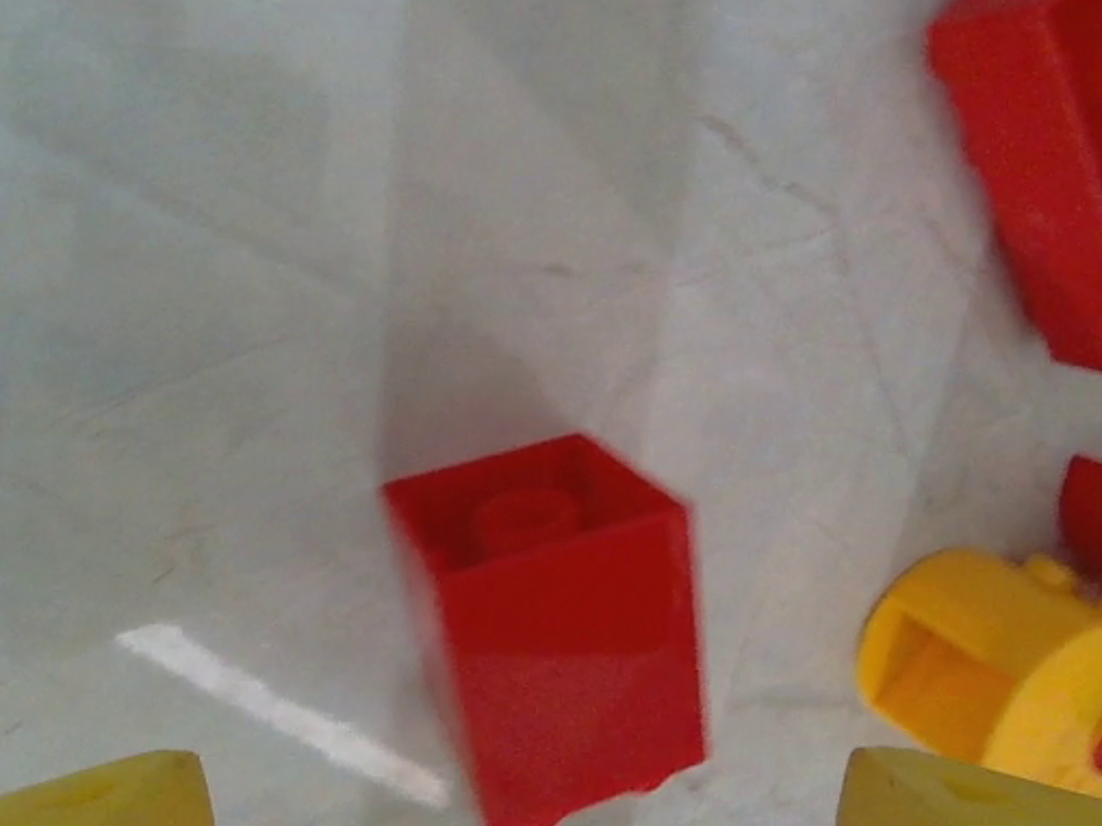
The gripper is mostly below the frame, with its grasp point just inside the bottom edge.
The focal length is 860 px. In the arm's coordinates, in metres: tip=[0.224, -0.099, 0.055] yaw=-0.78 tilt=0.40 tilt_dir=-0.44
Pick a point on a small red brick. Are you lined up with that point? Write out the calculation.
Small red brick: pixel (552, 623)
Spot straight below the gripper: (494, 747)
Offset right in the image ≈ 0.006 m
Offset up in the image ≈ 0.015 m
Image right, in the arm's axes = (cos(yaw), sin(yaw)) = (cos(-0.78), sin(-0.78)) = (0.711, -0.703)
Image up, in the arm's axes = (-sin(yaw), cos(yaw)) = (0.703, 0.711)
Move = offset right × image right + offset up × image up = 0.006 × (0.711, -0.703) + 0.015 × (0.703, 0.711) = (0.015, 0.006) m
Target = tip + move = (0.224, -0.099) + (0.015, 0.006) = (0.239, -0.093) m
Distance to move = √(0.015² + 0.006²) = 0.016 m
Lined up (within 0.02 m)? 0.016 < 0.02, so yes
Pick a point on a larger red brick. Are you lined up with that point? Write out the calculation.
Larger red brick: pixel (1096, 155)
Spot straight below the gripper: (494, 747)
Offset right in the image ≈ 0.091 m
Offset up in the image ≈ 0.066 m
Image right, in the arm's axes = (cos(yaw), sin(yaw)) = (cos(-0.78), sin(-0.78)) = (0.711, -0.703)
Image up, in the arm's axes = (-sin(yaw), cos(yaw)) = (0.703, 0.711)
Move = offset right × image right + offset up × image up = 0.091 × (0.711, -0.703) + 0.066 × (0.703, 0.711) = (0.111, -0.017) m
Target = tip + move = (0.224, -0.099) + (0.111, -0.017) = (0.335, -0.116) m
Distance to move = √(0.111² + (-0.017)²) = 0.112 m
Lined up (within 0.02 m)? 0.112 ≥ 0.02, so no
